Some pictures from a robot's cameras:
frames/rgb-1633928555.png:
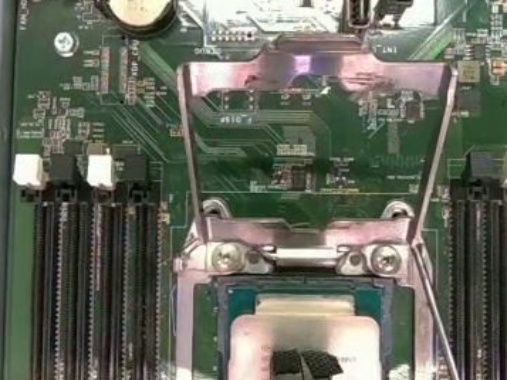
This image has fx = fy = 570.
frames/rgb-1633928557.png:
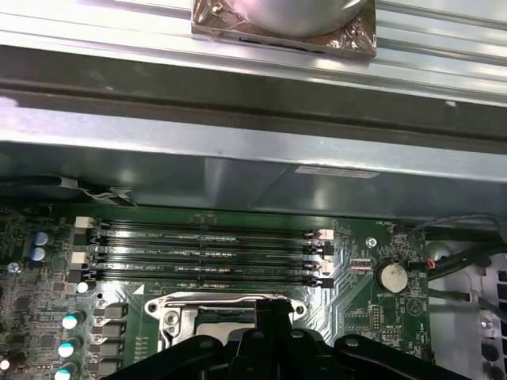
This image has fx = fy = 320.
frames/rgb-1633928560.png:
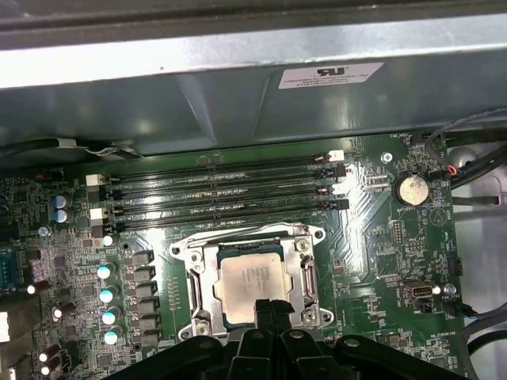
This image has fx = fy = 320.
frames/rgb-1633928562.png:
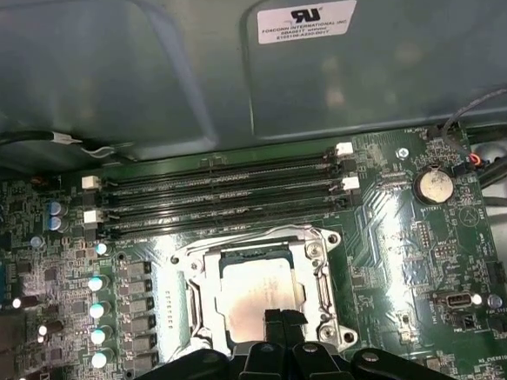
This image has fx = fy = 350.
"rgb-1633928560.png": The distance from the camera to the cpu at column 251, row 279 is 19.9 centimeters.
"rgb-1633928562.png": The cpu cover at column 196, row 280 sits 19.8 centimeters from the camera.
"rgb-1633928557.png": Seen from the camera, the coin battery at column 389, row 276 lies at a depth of 21.4 centimeters.
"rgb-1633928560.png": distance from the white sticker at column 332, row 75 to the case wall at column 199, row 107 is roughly 5.1 centimeters
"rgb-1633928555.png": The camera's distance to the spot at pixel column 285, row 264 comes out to 16.5 centimeters.
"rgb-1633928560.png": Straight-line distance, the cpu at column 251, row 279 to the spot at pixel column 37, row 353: 14.6 centimeters.
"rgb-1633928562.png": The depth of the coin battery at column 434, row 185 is 20.2 centimeters.
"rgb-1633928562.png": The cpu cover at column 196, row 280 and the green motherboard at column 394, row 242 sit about 11.8 centimeters from each other.
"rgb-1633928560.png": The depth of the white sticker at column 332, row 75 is 9.9 centimeters.
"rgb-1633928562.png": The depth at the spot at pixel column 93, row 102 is 14.8 centimeters.
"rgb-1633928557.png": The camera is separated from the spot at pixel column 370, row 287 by 21.7 centimeters.
